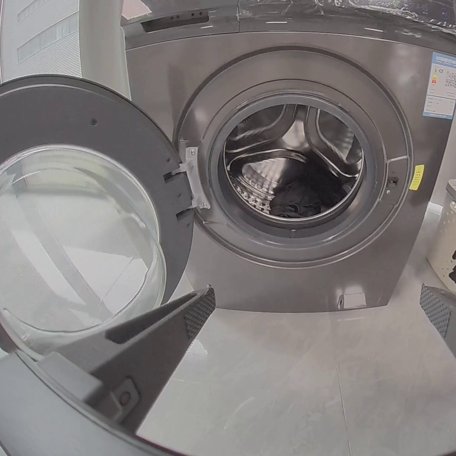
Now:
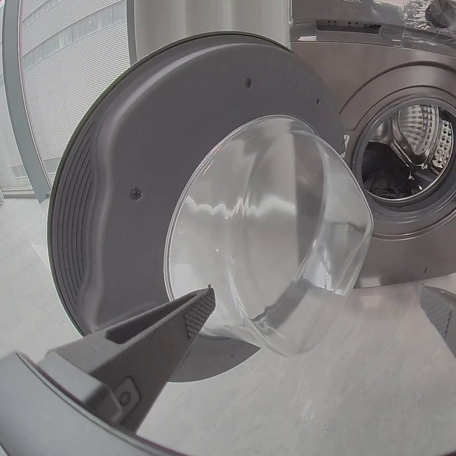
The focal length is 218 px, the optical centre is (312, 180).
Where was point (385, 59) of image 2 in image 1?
[222, 51]
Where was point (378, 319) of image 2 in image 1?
[276, 350]
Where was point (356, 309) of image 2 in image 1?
[255, 334]
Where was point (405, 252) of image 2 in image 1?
[306, 280]
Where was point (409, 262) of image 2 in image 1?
[316, 291]
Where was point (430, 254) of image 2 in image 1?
[343, 285]
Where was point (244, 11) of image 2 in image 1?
hidden
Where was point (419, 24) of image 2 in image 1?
out of view
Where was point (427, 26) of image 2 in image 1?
out of view
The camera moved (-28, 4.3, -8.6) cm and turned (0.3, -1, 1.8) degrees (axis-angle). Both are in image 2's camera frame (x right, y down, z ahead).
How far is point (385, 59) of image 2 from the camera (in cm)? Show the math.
Match in image 1: (222, 51)
Lens distortion: too large to triangulate
Estimated depth ≈ 37.8 cm
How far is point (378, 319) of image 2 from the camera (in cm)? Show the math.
Match in image 1: (276, 350)
Lens distortion: too large to triangulate
Estimated depth ≈ 58.8 cm
